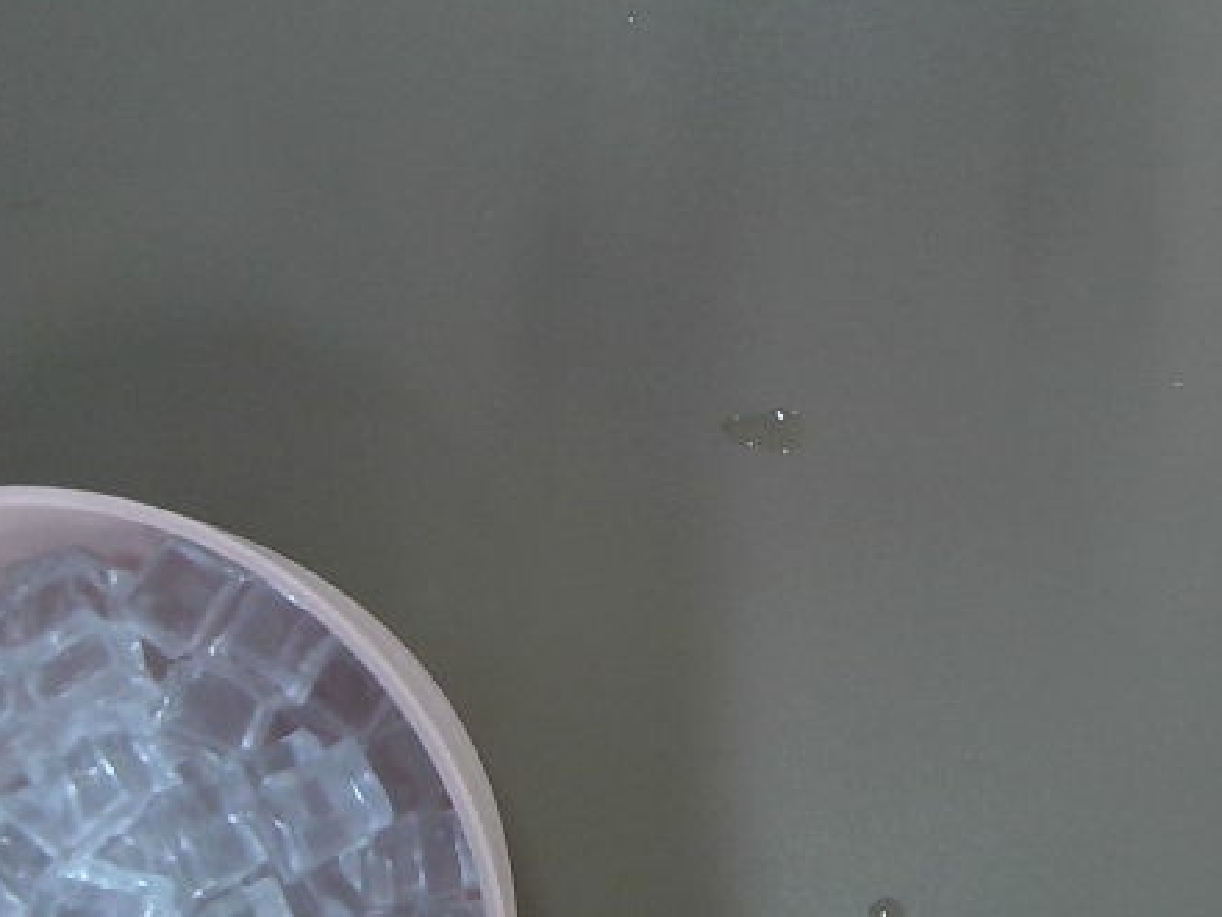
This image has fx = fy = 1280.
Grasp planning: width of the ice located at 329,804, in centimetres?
2.7 cm

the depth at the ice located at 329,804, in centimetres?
29.8 cm

